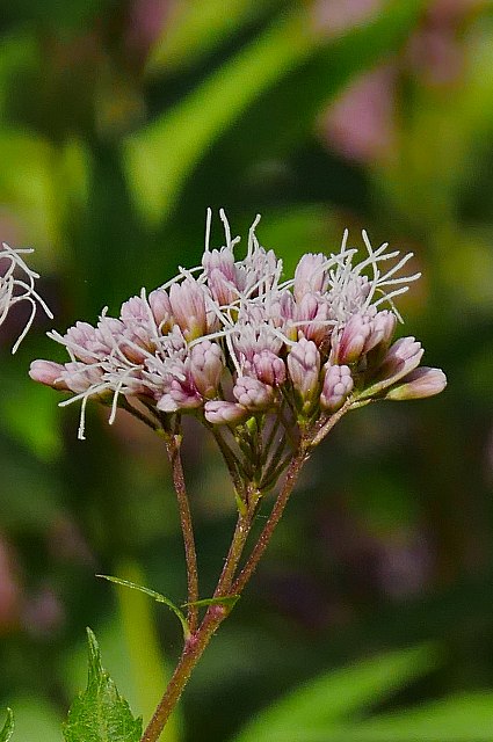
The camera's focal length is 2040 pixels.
[request] What is the distance between the camera and the main stem at column 224, row 591 (metres)? Round it. Reply in plain English.
[reply] 0.24 m from the camera.
[request] How far into the scene is the flower bud at column 304, row 369, counting from the camera (metres)? Round it. Reply in plain English.
[reply] The flower bud at column 304, row 369 sits about 0.26 m away.
[request] What's the 3D distance the flower bud at column 304, row 369 to the sunlit leaf blade at column 209, row 114 (metres)? Round it. Reply in plain English.
[reply] Best guess: 0.13 m.
